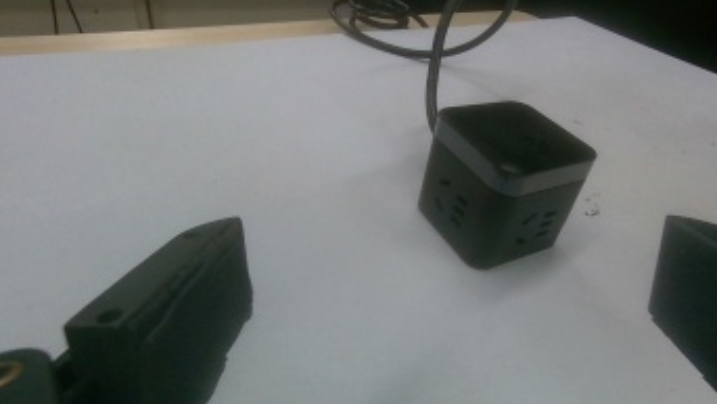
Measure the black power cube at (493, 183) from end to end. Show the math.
Physical span ≈ 8.1 cm
Edges: (458, 254), (530, 110)
Span in pixels = √((530 − 458)² + (254 − 110)²) = 161 px
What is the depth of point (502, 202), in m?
0.194
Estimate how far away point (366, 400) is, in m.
0.158
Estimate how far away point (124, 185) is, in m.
0.225
